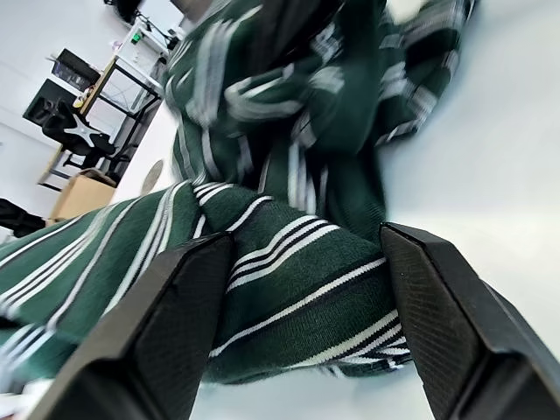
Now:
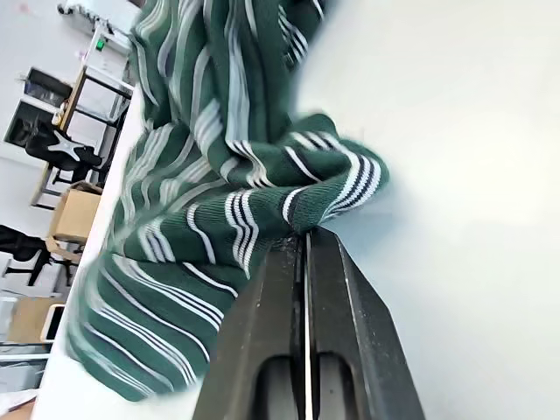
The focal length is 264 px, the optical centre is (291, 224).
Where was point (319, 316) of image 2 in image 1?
on the gripper
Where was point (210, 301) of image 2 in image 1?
out of view
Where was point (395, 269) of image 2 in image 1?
out of view
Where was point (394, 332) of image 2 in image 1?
on the gripper
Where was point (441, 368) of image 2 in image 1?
out of view
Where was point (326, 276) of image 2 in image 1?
on the gripper
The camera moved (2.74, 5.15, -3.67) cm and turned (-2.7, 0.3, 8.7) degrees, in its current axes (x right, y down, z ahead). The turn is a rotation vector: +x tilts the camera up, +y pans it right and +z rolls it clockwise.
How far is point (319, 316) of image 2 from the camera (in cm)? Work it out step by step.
Match in image 1: it moves with the camera, so can't triangulate
Estimated depth ≈ 5.7 cm
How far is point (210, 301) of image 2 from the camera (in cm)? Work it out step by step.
Match in image 1: out of view, so can't triangulate
Estimated depth ≈ 13.2 cm
